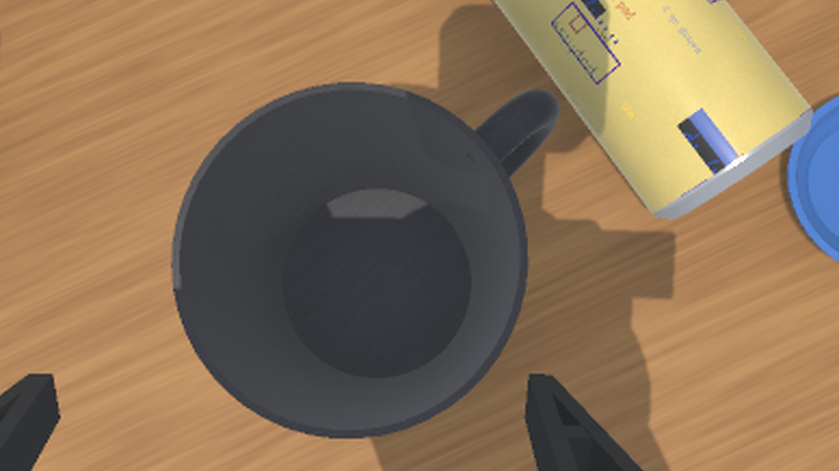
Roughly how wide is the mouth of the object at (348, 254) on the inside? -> 73 millimeters
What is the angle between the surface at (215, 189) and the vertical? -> 1°
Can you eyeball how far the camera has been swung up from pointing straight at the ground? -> 7°
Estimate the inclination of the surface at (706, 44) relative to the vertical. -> 81°
